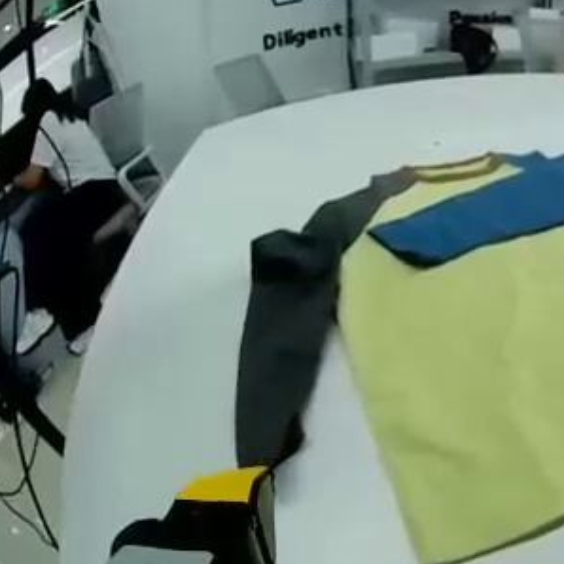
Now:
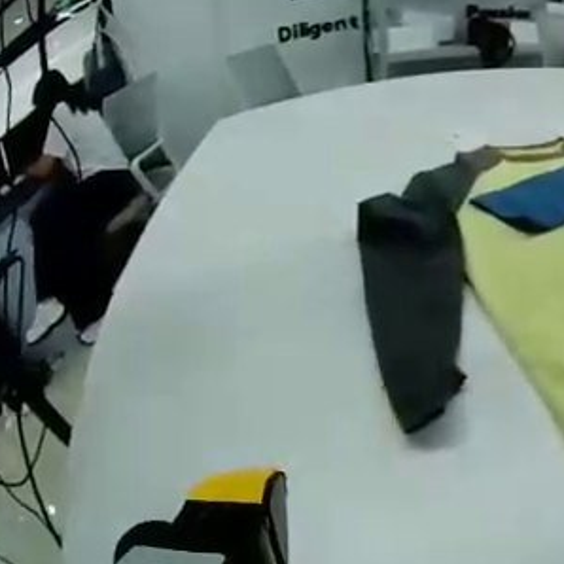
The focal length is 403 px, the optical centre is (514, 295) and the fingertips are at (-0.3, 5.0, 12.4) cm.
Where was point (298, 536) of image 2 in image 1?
[281, 539]
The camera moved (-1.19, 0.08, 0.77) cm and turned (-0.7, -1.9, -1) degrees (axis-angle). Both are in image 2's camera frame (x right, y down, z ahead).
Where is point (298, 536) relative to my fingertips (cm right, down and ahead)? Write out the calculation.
Same point in image 1: (281, 539)
Lens distortion: too large to triangulate
Depth by eye ~ 15.2 cm
Right of the camera ~ -10.8 cm
Down from the camera ~ 12.0 cm
From the fingertips = (right, down, depth) - fingertips = (-10.8, 12.0, 15.2) - (-0.3, 5.0, 12.4) = (-10.5, 7.0, 2.8) cm
Is that point where the fingertips would close? no
